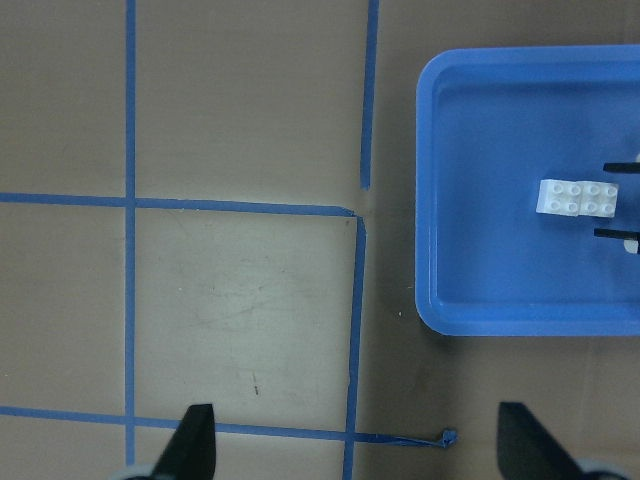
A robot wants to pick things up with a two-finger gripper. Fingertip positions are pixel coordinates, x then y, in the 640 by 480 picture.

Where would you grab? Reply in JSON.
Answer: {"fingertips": [[569, 225], [575, 170]]}

